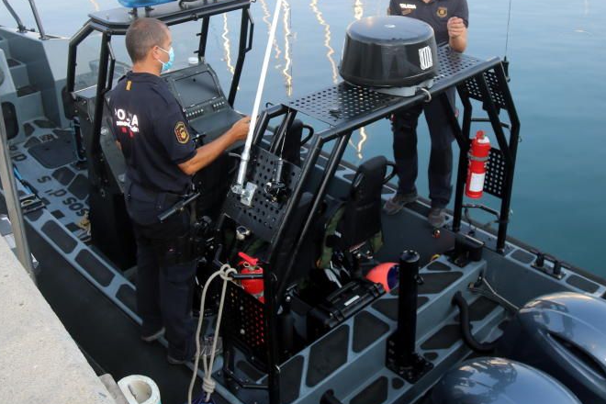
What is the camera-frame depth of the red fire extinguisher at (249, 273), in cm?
334.0
